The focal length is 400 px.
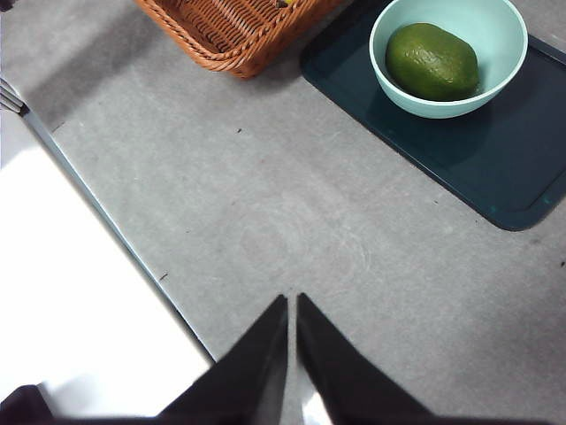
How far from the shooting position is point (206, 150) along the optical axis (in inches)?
15.68

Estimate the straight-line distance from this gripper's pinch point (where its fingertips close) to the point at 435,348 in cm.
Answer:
22.4

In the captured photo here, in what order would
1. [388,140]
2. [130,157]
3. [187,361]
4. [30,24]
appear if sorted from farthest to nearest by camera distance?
[30,24] > [130,157] > [388,140] > [187,361]

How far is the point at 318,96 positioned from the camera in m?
0.395

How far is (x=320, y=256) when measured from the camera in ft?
1.124

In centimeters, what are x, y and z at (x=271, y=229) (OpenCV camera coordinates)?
(-1.6, 1.7, 35.8)

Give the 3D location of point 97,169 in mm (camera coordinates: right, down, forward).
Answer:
(-199, -43, 415)

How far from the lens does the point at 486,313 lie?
1.000 ft

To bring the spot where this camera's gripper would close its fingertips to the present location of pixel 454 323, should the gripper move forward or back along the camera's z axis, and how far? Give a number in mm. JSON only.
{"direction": "forward", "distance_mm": 184}

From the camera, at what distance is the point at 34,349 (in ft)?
1.185

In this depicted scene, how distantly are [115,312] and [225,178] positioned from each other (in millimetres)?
156

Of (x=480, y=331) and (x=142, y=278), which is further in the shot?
(x=142, y=278)

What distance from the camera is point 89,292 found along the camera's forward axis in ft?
1.214

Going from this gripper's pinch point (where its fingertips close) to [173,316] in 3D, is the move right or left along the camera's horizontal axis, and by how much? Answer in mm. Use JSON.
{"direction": "left", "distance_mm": 102}

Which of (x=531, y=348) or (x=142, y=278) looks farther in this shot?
(x=142, y=278)

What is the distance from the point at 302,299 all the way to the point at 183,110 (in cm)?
34.9

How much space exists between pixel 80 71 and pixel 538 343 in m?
0.526

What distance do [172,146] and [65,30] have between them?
9.29 inches

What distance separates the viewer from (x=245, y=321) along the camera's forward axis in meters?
0.336

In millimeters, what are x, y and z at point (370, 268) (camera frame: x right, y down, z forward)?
(67, 48, 332)

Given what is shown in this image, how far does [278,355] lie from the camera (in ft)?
0.308

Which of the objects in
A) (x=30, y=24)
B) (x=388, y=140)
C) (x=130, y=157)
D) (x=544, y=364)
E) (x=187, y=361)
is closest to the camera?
(x=544, y=364)

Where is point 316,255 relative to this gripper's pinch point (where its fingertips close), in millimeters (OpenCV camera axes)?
(22, 8, 220)

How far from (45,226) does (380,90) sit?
35.7cm

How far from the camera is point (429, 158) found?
13.71 inches

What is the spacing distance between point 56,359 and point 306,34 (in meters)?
0.394

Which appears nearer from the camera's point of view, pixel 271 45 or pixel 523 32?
pixel 523 32
